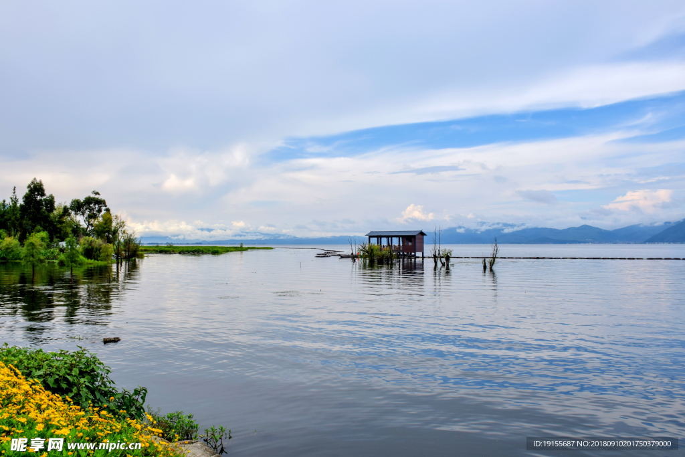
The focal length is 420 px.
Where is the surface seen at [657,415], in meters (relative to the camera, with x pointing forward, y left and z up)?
(8.90, -6.66, -3.94)

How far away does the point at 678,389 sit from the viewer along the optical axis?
10.4 meters

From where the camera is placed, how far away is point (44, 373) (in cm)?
732

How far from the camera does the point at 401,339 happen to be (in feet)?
50.9

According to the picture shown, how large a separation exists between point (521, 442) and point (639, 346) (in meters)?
9.93

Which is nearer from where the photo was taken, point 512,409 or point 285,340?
point 512,409

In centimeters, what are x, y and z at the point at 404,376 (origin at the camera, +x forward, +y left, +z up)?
(1127, -166, -396)

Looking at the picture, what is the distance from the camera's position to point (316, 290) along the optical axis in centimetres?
3266

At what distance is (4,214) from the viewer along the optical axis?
76062 mm

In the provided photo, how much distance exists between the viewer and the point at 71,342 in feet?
47.4

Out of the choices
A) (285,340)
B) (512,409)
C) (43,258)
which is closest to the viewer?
(512,409)

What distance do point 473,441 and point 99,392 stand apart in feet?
22.7

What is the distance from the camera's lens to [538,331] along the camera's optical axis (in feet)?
56.1

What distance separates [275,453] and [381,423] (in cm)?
224

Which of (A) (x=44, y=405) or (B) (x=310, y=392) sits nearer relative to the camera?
(A) (x=44, y=405)

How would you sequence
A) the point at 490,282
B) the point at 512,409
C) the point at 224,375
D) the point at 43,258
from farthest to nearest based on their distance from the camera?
the point at 43,258, the point at 490,282, the point at 224,375, the point at 512,409

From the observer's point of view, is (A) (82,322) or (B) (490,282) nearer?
(A) (82,322)

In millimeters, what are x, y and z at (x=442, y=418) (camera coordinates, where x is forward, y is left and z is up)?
(8656, -2055, -3905)

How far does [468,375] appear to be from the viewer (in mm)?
11281

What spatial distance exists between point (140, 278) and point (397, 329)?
3381cm

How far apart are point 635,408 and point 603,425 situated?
148cm

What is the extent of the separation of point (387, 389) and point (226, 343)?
6835mm

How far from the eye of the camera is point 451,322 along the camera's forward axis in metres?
19.1
